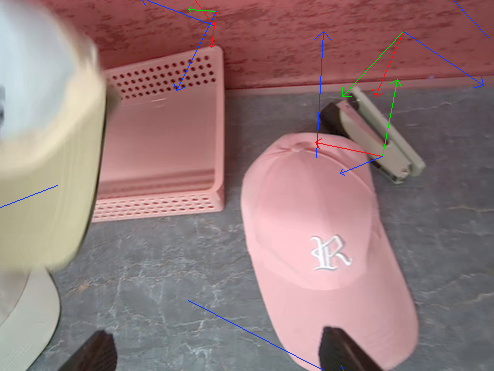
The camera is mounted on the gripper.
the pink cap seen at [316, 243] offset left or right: 11 centimeters to the right
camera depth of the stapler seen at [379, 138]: 39 centimeters
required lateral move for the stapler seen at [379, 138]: right
